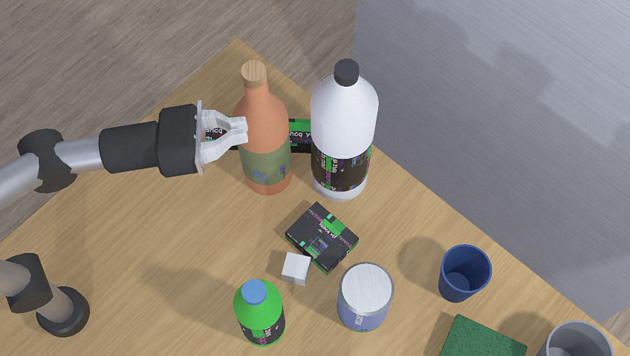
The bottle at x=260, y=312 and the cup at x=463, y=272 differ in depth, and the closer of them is the bottle.
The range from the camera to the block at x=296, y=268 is 104.8 cm.
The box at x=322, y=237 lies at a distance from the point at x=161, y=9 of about 145.6 cm.
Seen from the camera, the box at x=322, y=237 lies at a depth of 107.5 cm.
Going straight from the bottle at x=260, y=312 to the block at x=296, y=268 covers 15.6 cm.
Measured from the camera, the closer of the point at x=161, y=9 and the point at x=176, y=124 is the point at x=176, y=124.
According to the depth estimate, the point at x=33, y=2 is 230.5 cm from the camera.
